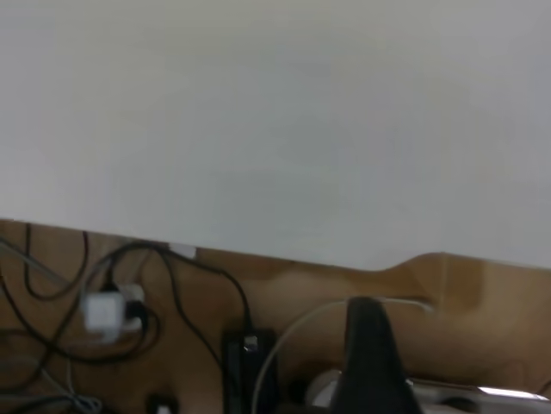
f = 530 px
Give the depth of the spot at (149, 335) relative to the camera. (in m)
Roughly 1.412 meters
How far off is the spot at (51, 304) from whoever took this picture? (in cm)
Roughly 143.2 centimeters
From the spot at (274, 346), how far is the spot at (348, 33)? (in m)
Roughly 1.056 meters
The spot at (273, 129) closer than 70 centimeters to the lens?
Yes
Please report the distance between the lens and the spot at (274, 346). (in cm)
Roughly 139.6 centimeters
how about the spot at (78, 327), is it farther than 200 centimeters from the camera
No
